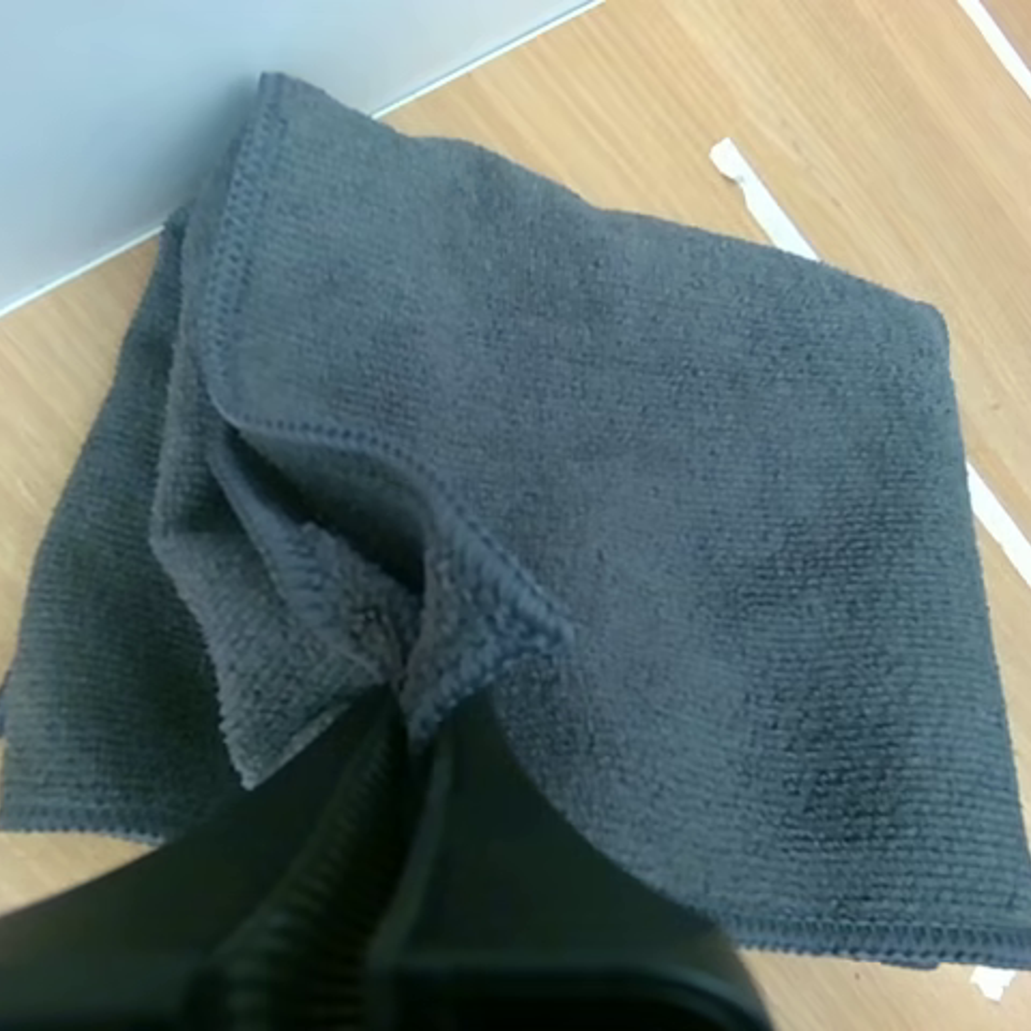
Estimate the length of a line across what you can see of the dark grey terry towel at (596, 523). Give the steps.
Real size ≈ 19.7 cm
Edge pixels: (86, 444), (980, 583)
Size in pixels = sqrt((980 - 86)^2 + (583 - 444)^2) = 905 px
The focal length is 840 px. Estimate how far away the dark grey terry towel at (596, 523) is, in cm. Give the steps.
Distance from the camera = focal length * real size / size in pixels = 840 * 19.7 / 905 = 18.3 cm
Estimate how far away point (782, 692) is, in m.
0.176
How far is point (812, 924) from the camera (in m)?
0.157
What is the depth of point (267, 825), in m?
0.078
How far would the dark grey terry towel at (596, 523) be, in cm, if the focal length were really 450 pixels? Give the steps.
Distance from the camera = focal length * real size / size in pixels = 450 * 19.7 / 905 = 9.8 cm
